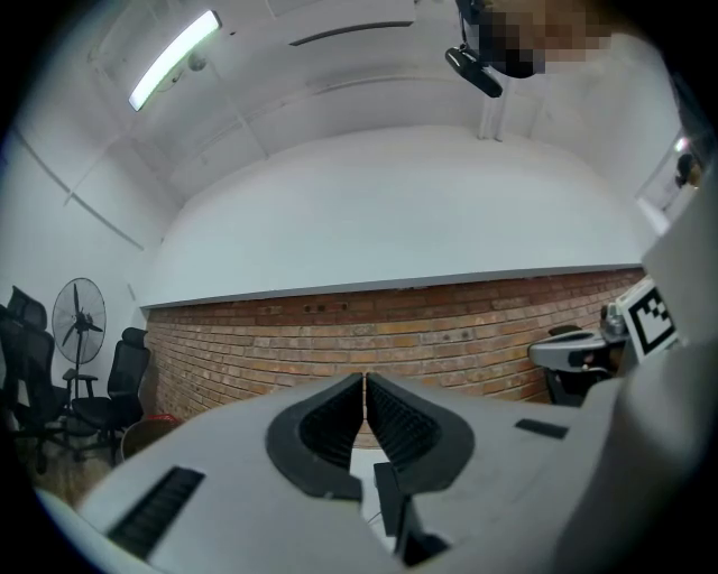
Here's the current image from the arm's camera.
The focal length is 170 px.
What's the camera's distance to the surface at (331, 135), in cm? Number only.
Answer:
136.4
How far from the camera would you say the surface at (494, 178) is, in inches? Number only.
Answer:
30.8
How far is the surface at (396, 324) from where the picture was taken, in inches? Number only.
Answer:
28.4
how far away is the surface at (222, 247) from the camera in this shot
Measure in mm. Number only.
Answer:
989
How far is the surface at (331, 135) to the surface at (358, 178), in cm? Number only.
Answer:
99.0
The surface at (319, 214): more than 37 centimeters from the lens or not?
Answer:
Yes
